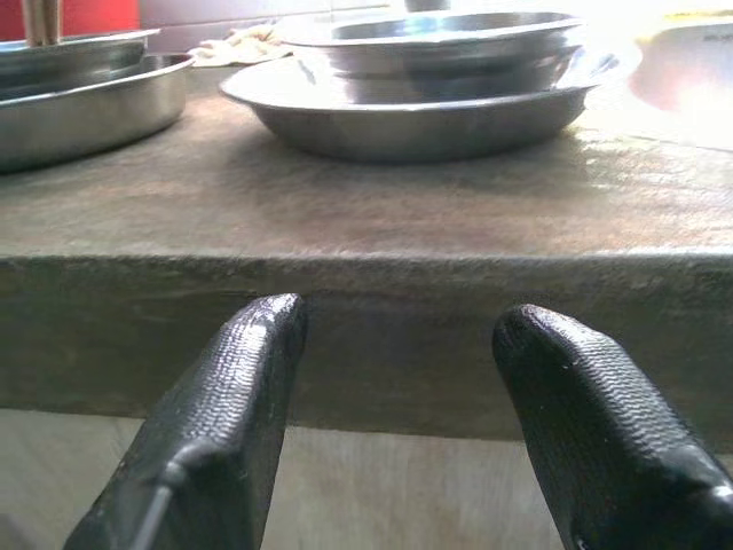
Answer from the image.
The depth at point (x=467, y=103) is 15.0 centimeters.
Point (x=554, y=421) appears at a camera distance of 7.7 centimeters.
Between point (x=494, y=524) and point (x=683, y=152), the greater distance from the camera belongs to point (x=494, y=524).
Point (x=370, y=301) sits 13.5 centimeters from the camera.
The direct distance between point (x=467, y=103) and point (x=370, y=301) works out to 7.2 centimeters.
The estimated distance from point (x=89, y=251) to point (x=471, y=77) is 14.1 centimeters.
Point (x=494, y=524) lies at a distance from point (x=554, y=421) of about 19.6 centimeters.
